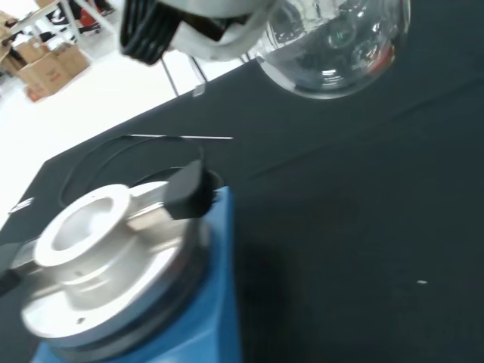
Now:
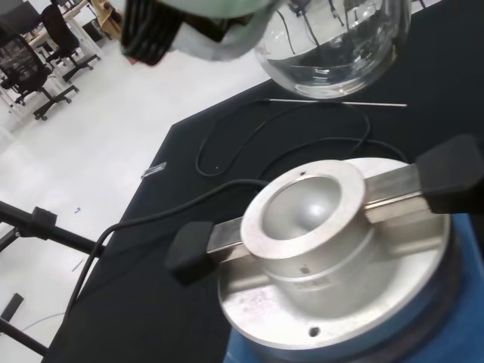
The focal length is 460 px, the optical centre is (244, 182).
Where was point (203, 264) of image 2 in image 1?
[7, 278]
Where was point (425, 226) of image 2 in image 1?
[175, 230]
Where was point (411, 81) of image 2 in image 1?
[239, 116]
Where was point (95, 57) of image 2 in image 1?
out of view
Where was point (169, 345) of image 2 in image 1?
out of view
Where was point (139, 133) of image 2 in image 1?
hidden
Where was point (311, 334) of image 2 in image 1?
[78, 322]
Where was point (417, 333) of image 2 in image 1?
[163, 312]
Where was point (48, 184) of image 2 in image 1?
out of view
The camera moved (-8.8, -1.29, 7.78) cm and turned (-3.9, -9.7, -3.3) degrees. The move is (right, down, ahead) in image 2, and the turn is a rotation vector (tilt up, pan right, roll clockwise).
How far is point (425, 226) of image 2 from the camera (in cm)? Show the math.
In image 1: (175, 230)
Lens distortion: small
Corrected for the turn = (175, 230) rotated by (3.9, 9.7, 3.3) degrees = (252, 196)
Shift in x = 252 - 425 = -173 px
Pixels from centre = 252 - 244 = 8 px
Depth = (focal length * move right - pixels from centre * move ahead) / shift = (460 * (-8.8) - 8 * 7.78) / (-173) = (-4048 - 62.24) / (-173) = -4110.24 / (-173) = 23.8 cm
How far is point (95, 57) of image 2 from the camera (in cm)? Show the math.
In image 1: out of view, so can't triangulate
Depth by eye ~ 690.8 cm
